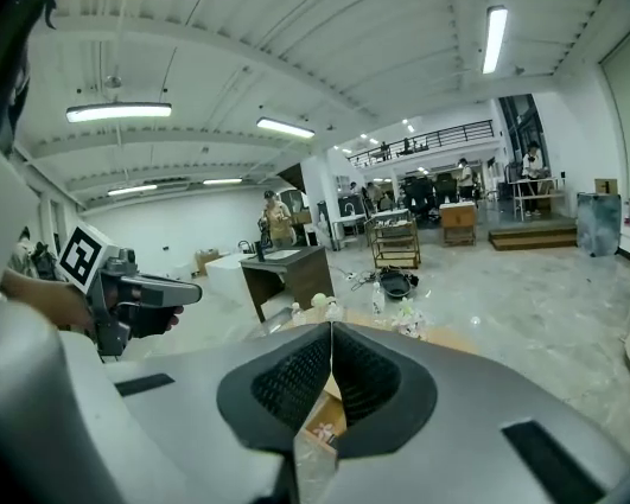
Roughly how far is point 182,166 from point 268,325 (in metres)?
4.12

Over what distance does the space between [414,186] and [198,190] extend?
584.0 cm

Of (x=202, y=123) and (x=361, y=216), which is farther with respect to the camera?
(x=361, y=216)

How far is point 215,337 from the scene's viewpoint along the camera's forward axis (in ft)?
6.05

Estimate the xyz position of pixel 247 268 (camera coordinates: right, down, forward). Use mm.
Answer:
(-707, 178, 1843)

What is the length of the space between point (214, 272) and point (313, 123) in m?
3.37

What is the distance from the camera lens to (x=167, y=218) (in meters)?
4.46

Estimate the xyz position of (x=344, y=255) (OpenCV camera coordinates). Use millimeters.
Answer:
(640, 81, 3849)

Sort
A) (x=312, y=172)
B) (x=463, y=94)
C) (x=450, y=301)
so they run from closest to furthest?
(x=450, y=301) → (x=463, y=94) → (x=312, y=172)

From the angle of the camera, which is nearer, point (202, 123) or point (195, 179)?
point (202, 123)

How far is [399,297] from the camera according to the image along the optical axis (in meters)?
1.79

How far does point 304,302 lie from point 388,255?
1.90m

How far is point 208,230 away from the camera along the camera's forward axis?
5.18m

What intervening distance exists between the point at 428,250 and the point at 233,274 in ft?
10.43

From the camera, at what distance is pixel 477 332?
3.211 feet

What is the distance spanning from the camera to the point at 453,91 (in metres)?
1.86

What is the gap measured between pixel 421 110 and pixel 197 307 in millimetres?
5320

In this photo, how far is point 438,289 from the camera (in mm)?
1674

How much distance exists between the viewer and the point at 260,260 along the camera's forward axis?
156.7 centimetres

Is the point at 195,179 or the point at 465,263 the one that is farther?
the point at 195,179

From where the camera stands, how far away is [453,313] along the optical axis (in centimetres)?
127.1

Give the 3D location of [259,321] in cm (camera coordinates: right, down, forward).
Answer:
(-64.8, 80.9, 200.1)

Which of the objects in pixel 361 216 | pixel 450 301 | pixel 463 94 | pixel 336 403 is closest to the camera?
pixel 336 403
